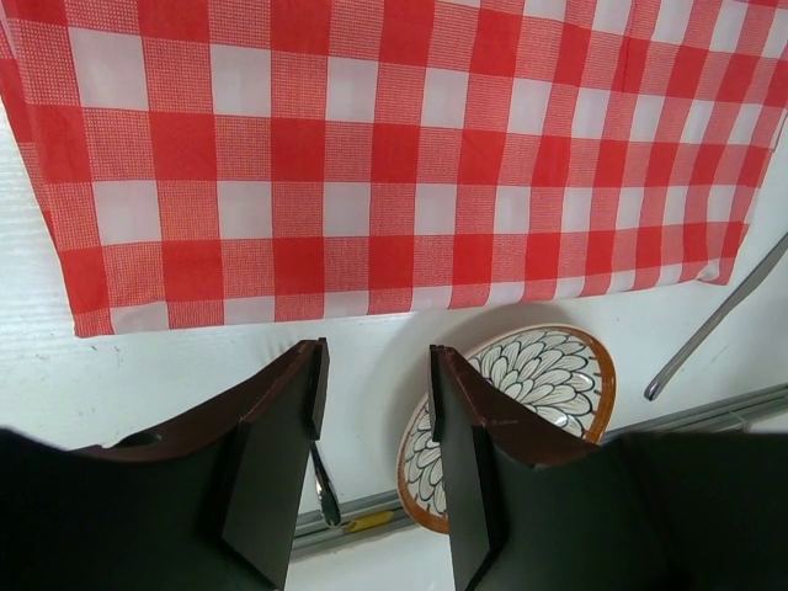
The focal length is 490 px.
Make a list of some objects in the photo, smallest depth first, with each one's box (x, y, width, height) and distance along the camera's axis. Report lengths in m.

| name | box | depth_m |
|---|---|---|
| red checkered cloth | [0, 0, 788, 336] | 0.243 |
| metal utensil | [310, 441, 32, 86] | 0.380 |
| patterned ceramic bowl | [398, 325, 218, 208] | 0.417 |
| metal utensil | [644, 234, 144, 167] | 0.487 |

